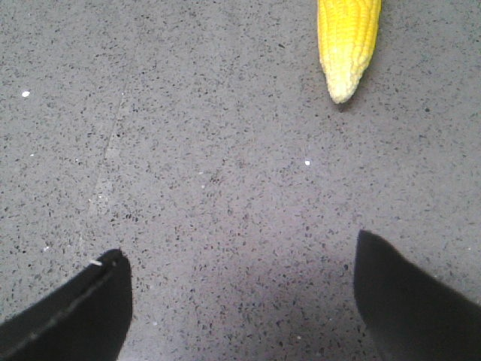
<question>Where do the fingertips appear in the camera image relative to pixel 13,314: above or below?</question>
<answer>above</answer>
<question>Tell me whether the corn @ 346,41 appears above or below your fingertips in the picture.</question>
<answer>above</answer>
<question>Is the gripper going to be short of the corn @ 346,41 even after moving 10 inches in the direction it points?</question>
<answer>no</answer>
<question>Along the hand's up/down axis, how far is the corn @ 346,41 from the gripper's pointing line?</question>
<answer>up: 2.5 inches</answer>
